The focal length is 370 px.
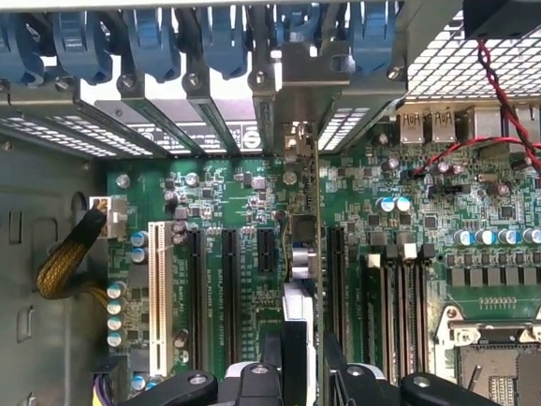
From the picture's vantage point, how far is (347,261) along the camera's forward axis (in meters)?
0.220

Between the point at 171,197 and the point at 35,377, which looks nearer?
the point at 35,377

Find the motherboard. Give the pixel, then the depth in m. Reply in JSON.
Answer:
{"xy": [225, 198], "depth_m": 0.222}

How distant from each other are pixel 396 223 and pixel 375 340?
70 mm

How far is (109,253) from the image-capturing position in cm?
22.1

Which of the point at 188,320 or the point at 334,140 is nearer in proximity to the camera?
the point at 334,140

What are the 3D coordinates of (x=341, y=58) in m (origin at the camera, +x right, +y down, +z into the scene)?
(0.021, -0.043, 0.109)

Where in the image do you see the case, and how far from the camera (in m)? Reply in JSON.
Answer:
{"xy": [27, 282], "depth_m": 0.162}

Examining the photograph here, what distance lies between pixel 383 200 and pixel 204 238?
0.107 meters

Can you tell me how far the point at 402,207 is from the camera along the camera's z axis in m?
0.213

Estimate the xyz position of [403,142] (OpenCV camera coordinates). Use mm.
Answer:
(75, -34, 206)

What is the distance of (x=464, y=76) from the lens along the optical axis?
155 millimetres

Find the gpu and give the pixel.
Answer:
(298,304)

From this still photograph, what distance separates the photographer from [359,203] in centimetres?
22.1

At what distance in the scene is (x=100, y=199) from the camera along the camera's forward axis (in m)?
0.199

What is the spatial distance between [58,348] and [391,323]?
179 mm

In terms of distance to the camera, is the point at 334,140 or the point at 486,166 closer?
the point at 334,140

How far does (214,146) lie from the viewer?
202 millimetres

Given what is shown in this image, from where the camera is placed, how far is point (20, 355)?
0.157 metres

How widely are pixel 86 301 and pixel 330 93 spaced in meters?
0.179
